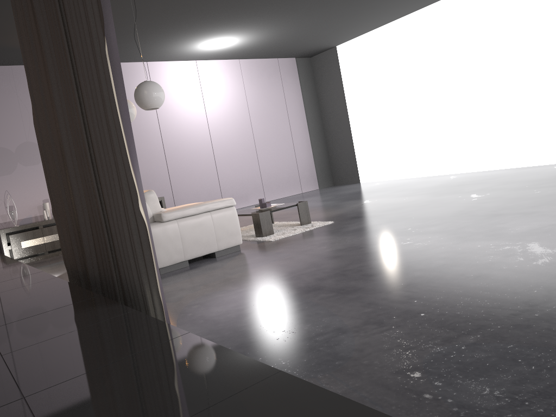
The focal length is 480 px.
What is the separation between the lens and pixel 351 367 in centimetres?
179

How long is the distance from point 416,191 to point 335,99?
169 inches

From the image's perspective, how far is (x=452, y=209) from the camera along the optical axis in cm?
487

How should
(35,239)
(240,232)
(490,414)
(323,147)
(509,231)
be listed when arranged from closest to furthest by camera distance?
1. (490,414)
2. (509,231)
3. (240,232)
4. (35,239)
5. (323,147)

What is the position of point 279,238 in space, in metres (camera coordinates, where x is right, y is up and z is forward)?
(0.01, -0.56, 5.01)

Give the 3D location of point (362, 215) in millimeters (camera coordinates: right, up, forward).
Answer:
(986, -357, 5618)

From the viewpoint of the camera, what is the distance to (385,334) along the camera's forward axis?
2038mm

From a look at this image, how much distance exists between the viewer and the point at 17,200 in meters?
7.37

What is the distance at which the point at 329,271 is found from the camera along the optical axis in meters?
3.28

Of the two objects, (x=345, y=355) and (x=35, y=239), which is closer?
(x=345, y=355)

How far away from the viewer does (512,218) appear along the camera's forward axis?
3913 mm

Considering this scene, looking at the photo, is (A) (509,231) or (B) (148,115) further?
(B) (148,115)

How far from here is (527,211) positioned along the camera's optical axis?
407 centimetres

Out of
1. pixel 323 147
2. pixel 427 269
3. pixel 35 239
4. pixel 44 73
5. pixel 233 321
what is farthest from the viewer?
pixel 323 147

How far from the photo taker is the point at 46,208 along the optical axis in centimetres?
741

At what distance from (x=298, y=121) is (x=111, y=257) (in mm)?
8320

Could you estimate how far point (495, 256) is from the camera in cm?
291

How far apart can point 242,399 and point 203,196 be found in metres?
8.27

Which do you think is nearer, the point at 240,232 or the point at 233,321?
the point at 233,321

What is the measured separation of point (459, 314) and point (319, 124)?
30.2 ft

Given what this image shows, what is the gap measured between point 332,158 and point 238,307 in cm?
849

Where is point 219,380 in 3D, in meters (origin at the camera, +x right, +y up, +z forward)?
(-0.14, -0.48, 1.18)

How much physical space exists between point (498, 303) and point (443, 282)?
0.45 m
